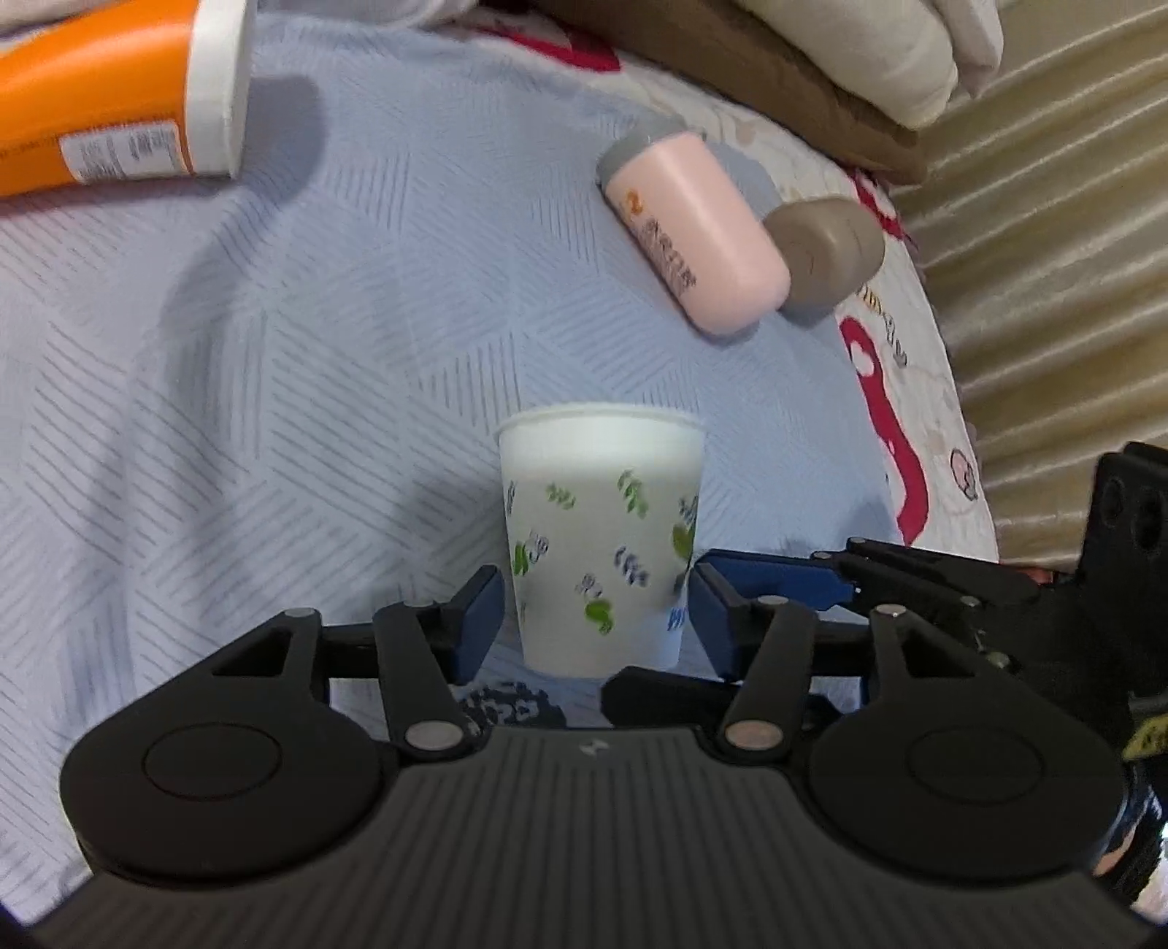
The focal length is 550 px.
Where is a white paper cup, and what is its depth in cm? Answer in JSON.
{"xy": [602, 482], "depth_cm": 13.8}
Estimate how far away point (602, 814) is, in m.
0.05
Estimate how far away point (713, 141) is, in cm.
37.1
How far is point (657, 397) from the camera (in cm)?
25.3
